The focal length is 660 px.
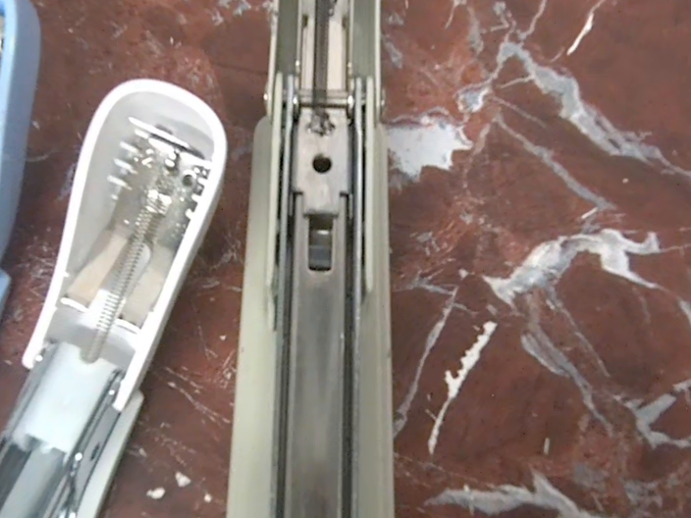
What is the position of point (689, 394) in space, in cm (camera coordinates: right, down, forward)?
(7.7, 2.9, 15.4)

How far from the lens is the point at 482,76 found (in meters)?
0.17

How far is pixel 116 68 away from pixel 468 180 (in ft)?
0.30

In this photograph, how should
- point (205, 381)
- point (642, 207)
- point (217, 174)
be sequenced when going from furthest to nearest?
point (642, 207) > point (205, 381) > point (217, 174)

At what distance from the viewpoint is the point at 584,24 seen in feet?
0.60

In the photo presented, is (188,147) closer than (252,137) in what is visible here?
Yes

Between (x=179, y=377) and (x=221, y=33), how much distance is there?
0.276ft

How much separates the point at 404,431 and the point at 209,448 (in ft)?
0.14

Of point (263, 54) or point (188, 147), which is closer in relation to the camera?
point (188, 147)

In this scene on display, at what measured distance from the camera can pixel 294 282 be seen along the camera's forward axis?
5.01 inches

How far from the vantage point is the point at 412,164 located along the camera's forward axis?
167 millimetres

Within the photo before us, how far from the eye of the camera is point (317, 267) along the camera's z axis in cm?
12.9

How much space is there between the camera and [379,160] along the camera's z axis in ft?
0.51

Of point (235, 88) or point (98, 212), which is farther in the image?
point (235, 88)

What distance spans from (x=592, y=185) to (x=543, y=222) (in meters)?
0.02

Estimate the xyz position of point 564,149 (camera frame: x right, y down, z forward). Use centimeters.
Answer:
(5.4, -2.5, 17.1)

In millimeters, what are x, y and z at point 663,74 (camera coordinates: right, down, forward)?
(81, -44, 179)

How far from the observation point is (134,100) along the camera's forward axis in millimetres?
129

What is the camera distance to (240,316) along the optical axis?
14.8cm

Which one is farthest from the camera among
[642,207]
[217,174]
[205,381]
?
[642,207]

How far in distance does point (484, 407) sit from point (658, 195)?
6.7 centimetres

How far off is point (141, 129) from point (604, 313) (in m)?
0.11

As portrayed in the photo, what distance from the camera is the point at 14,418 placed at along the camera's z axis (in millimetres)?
125
